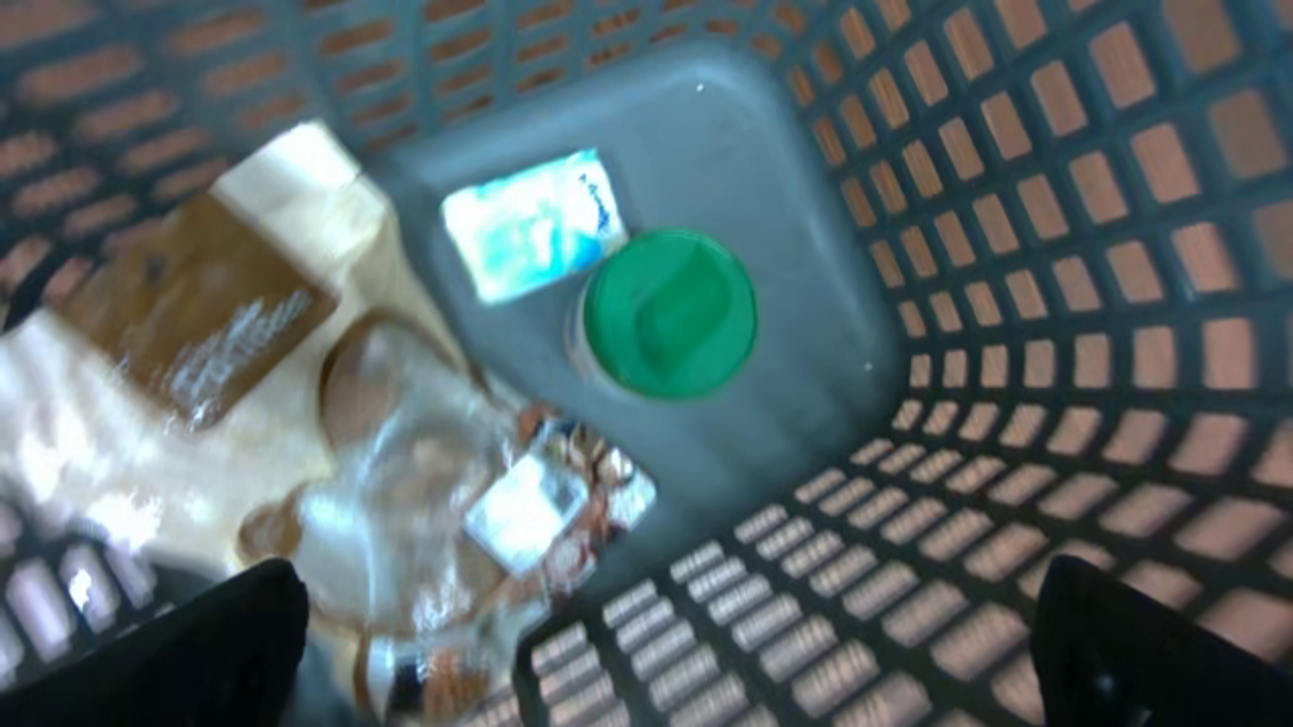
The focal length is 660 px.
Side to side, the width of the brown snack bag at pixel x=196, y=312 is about 6.5 cm.
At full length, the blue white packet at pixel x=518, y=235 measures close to 7.4 cm.
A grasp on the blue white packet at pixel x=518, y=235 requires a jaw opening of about 5.0 cm.
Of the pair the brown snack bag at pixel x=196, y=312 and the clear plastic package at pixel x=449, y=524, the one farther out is the clear plastic package.
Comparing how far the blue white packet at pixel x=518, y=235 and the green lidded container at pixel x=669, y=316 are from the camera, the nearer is the green lidded container.
